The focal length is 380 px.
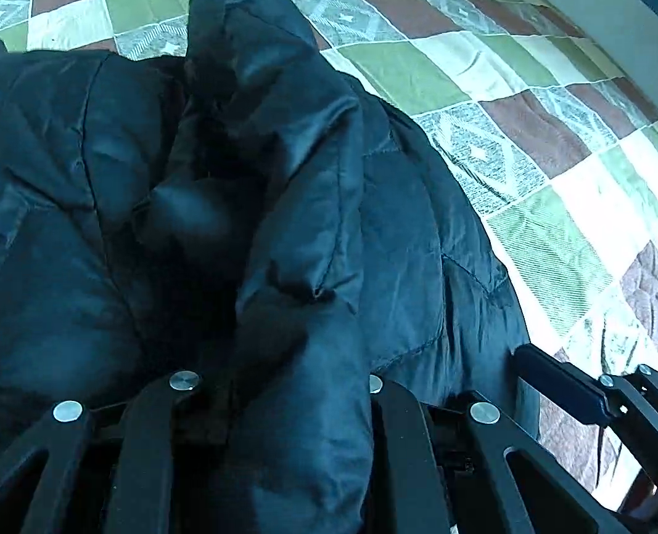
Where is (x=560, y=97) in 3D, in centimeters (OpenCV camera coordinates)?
(29.1, -19.1, 36.9)

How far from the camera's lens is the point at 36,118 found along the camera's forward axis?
133 mm

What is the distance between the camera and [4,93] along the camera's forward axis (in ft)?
0.437

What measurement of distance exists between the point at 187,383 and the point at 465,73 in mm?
390

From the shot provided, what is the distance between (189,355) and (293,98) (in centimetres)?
9.6

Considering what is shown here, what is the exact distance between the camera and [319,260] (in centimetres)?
9.8

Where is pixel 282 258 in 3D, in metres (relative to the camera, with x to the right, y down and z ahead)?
(-0.012, -0.002, 0.097)

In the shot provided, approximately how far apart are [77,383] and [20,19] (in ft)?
1.496

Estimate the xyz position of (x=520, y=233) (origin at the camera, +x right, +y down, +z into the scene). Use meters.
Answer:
(0.145, -0.021, 0.262)

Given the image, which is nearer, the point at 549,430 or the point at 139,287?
the point at 139,287

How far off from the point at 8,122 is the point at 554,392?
0.944 ft

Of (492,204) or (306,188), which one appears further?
(492,204)

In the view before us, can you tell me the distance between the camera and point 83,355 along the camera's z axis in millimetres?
114

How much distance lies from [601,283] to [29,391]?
1.205ft

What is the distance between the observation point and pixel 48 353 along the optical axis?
0.107 meters

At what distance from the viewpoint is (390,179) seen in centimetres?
16.0

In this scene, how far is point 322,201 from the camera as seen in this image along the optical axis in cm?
10.3

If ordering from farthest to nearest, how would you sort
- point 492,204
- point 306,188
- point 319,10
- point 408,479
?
point 319,10
point 492,204
point 306,188
point 408,479

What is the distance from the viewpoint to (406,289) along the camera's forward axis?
144mm

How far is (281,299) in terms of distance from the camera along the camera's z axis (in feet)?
0.312

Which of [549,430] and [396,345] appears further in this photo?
[549,430]

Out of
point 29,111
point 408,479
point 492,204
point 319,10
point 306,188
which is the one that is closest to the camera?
point 408,479

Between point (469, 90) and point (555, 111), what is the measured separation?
0.122 metres
